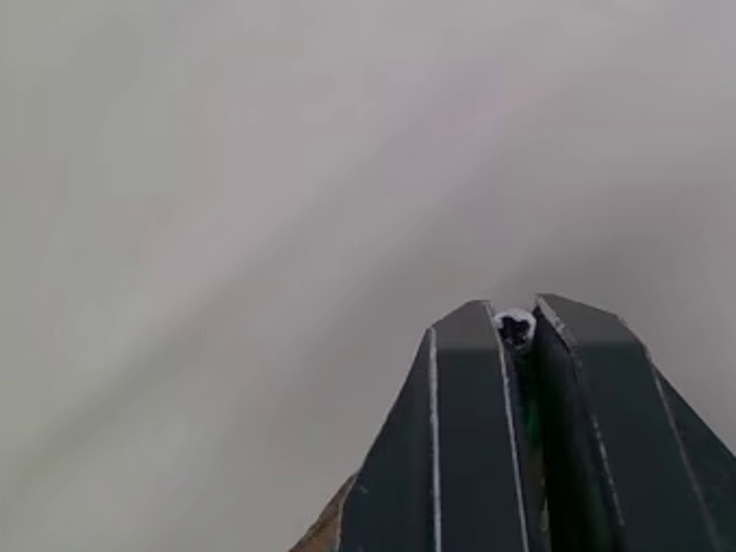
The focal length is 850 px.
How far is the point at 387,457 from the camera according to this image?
0.069m

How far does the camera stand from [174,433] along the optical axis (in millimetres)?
134

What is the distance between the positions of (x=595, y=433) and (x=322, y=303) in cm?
8.2

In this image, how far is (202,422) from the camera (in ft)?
0.440

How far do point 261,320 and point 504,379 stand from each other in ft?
0.249

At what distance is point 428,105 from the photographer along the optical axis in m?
0.169

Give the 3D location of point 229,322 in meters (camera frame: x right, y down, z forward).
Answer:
(-0.023, 0.008, 0.145)

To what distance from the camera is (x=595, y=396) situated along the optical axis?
70 millimetres

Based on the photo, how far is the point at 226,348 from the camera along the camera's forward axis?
5.58 inches

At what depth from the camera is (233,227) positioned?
0.157m

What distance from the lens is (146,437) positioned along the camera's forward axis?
0.135 meters

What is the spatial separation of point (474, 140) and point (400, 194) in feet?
0.062

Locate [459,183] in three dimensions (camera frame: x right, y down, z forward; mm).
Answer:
(17, -17, 157)

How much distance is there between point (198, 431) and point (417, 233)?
1.96 inches

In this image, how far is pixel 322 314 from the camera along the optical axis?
0.471 feet

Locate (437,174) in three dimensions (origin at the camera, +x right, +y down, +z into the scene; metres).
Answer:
(0.013, -0.019, 0.158)
